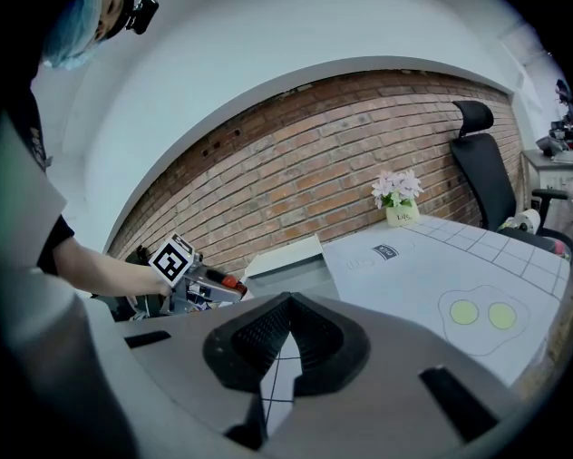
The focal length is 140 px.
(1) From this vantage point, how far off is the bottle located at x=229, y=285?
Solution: 26.9 cm
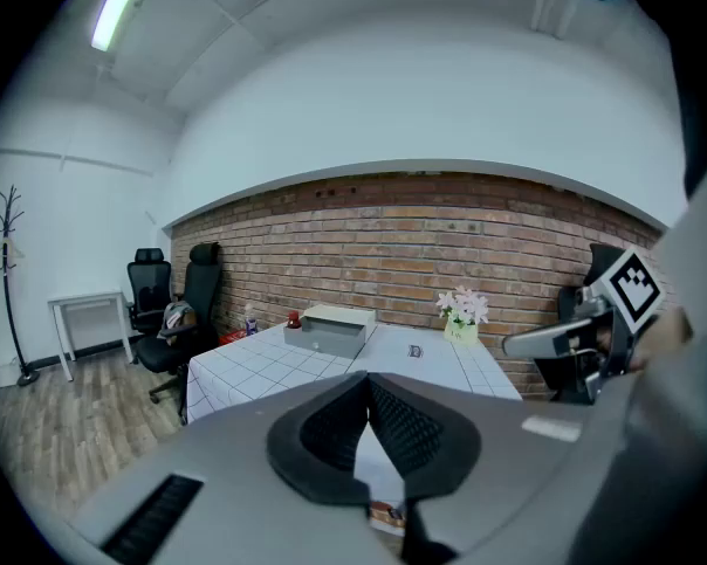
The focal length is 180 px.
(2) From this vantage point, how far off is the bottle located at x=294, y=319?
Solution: 53.1 cm
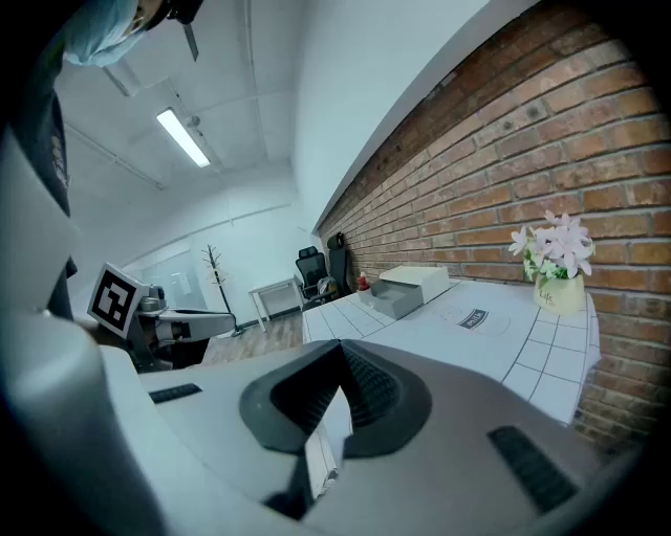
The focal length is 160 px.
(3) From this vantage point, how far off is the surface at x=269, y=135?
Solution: 209.8 cm
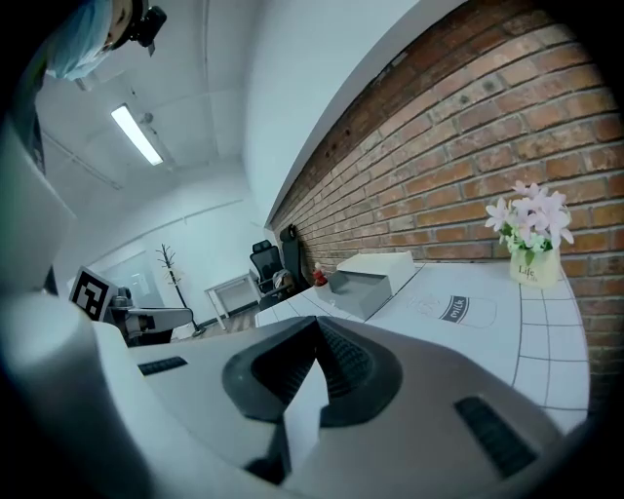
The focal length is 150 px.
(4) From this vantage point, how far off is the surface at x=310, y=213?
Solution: 116.8 cm
